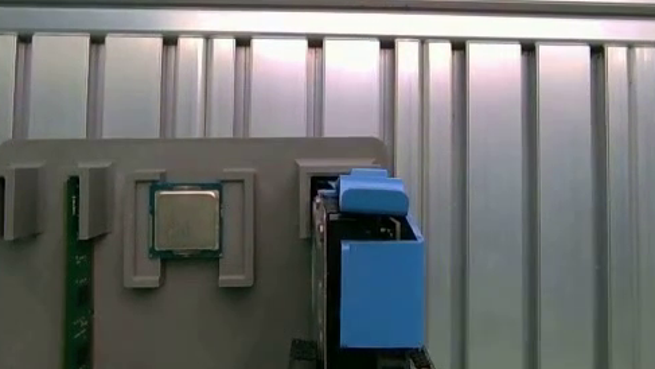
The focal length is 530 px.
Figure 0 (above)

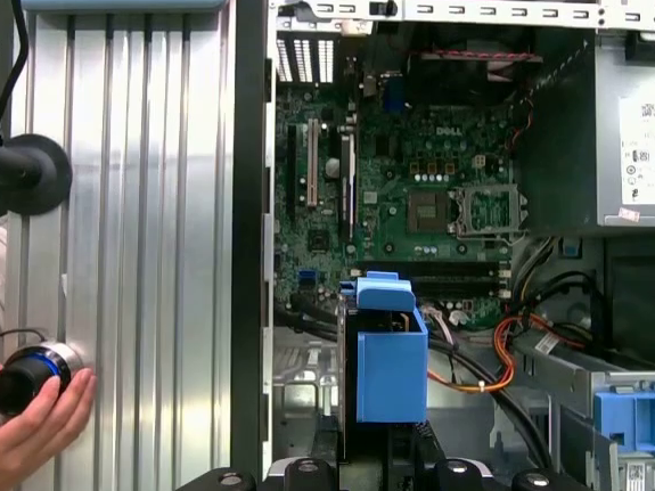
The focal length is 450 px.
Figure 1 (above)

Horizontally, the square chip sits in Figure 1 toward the right.
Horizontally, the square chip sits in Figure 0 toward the left.
